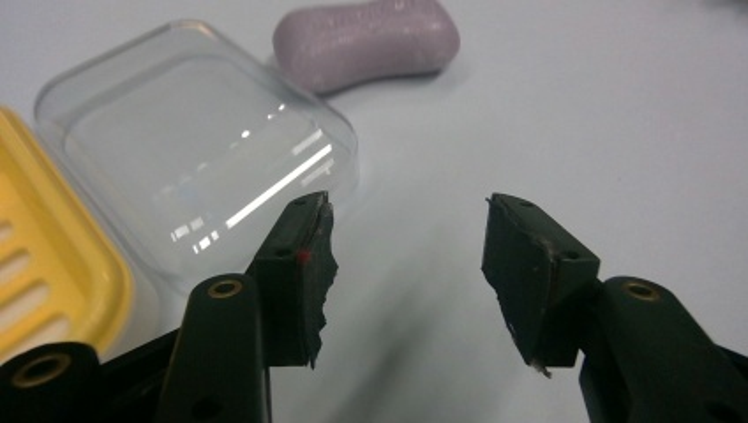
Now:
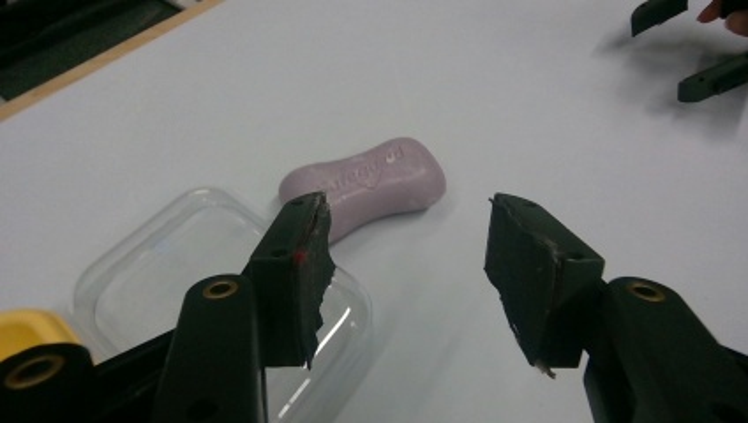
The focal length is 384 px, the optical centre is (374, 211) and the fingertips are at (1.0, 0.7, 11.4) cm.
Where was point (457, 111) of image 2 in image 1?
out of view
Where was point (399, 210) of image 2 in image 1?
[407, 70]
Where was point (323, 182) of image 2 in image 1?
[321, 20]
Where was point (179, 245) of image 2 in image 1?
[163, 87]
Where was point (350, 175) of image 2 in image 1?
[351, 16]
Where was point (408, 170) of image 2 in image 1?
[418, 17]
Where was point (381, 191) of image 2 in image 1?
[386, 37]
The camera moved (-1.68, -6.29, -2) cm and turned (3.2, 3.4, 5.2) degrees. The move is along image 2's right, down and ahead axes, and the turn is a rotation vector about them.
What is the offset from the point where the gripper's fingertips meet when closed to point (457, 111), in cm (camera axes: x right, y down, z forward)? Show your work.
In image 1: out of view, so can't triangulate
Estimated depth ≈ 28.7 cm
Right of the camera = (x - centre x) × depth / focal length = (457 - 374) × 28.7 / 384 = 6.2 cm
Down from the camera = (y - centre y) × depth / focal length = (111 - 211) × 28.7 / 384 = -7.5 cm
From the fingertips = (right, down, depth) - fingertips = (6.2, -7.5, 28.7) - (1.0, 0.7, 11.4) = (5.2, -8.2, 17.3) cm
Between the fingers? no
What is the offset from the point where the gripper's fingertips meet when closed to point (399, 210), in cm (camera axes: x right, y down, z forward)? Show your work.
In image 1: (407, 70)
Lens distortion: small
With the camera's turn undone = (407, 70) rotated by (-3.2, -3.4, -5.2) degrees = (372, 93)
Parallax in y = 93 - 210 = -117 px
Pixels from centre = 93 - 211 = -118 px
Depth = (focal length × move down - pixels from centre × move ahead) / parallax = (384 × (-6.29) - (-118) × (-2)) / (-117) = (-2415.36 - 236) / (-117) = -2651.36 / (-117) = 22.7 cm
Right of the camera = (x - centre x) × depth / focal length = (399 - 374) × 22.7 / 384 = 1.5 cm
Down from the camera = (y - centre y) × depth / focal length = (210 - 211) × 22.7 / 384 = -0.1 cm
From the fingertips = (right, down, depth) - fingertips = (1.5, -0.1, 22.7) - (1.0, 0.7, 11.4) = (0.5, -0.8, 11.3) cm
Between the fingers? no
